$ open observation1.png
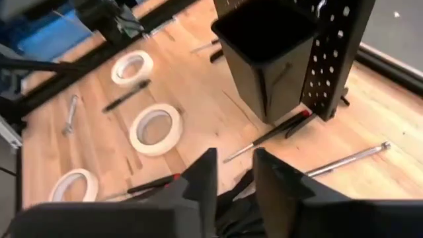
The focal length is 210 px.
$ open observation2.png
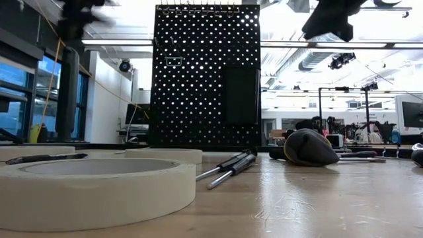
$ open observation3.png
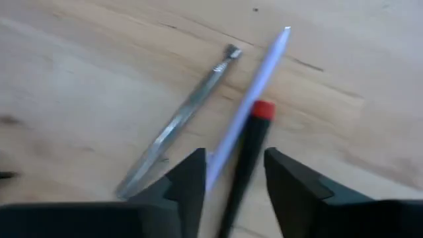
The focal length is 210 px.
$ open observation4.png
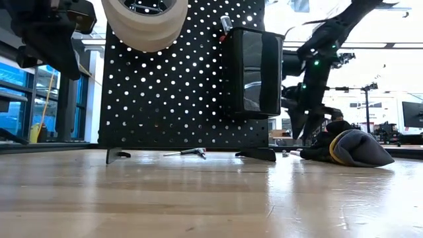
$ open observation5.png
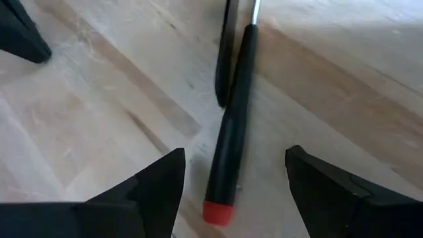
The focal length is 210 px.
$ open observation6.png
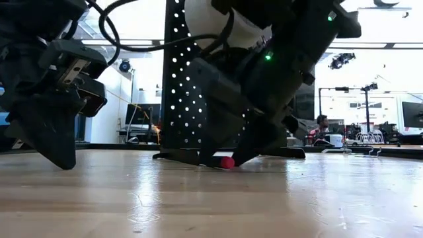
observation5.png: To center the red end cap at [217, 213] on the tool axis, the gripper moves 1.0 cm to the left and 2.1 cm down.
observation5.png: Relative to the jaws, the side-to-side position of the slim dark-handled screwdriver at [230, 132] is 0.3 cm to the left.
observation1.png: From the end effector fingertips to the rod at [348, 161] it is 28.7 cm.
